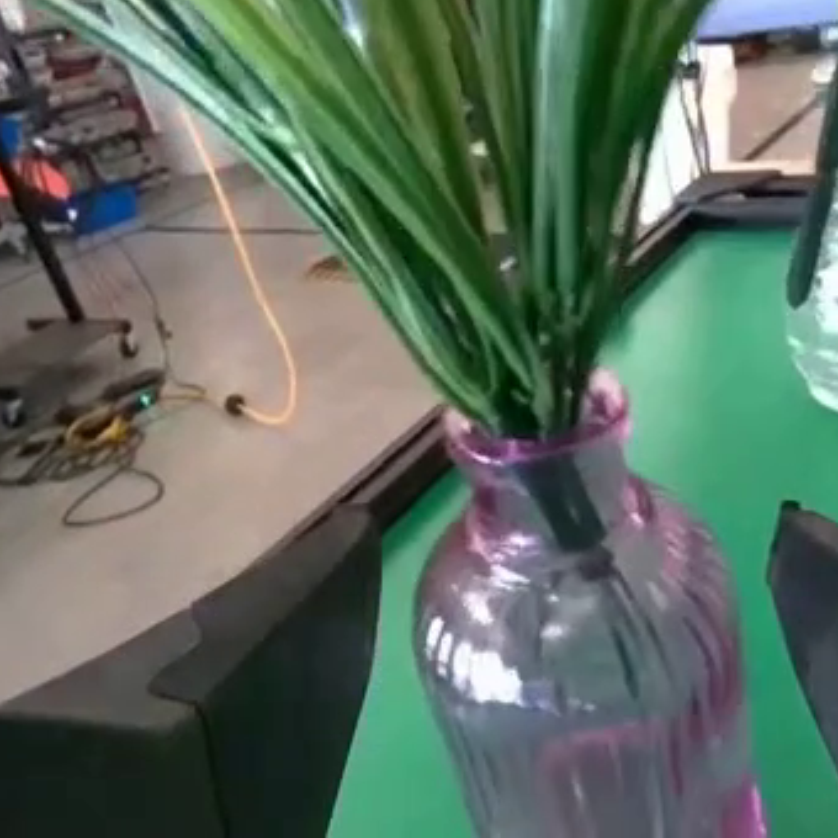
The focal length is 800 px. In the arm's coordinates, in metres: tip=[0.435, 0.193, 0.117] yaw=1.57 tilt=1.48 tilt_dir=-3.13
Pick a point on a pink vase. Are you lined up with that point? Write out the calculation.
Pink vase: pixel (575, 669)
Spot straight below the gripper: (619, 760)
Gap right in the image ~ -0.004 m
Gap up in the image ~ 0.006 m
Image right, in the arm's axes = (cos(yaw), sin(yaw)) = (cos(1.57), sin(1.57)) = (0.001, 1.000)
Image up, in the arm's axes = (-sin(yaw), cos(yaw)) = (-1.000, 0.001)
Move = gap right * image right + gap up * image up = -0.004 * (0.001, 1.000) + 0.006 * (-1.000, 0.001) = (-0.006, -0.004) m
Target = tip + move = (0.435, 0.193) + (-0.006, -0.004) = (0.429, 0.189) m
Distance to move = sqrt((-0.006)**2 + (-0.004)**2) = 0.007 m
Lined up (within 0.02 m)? 0.007 < 0.02, so yes
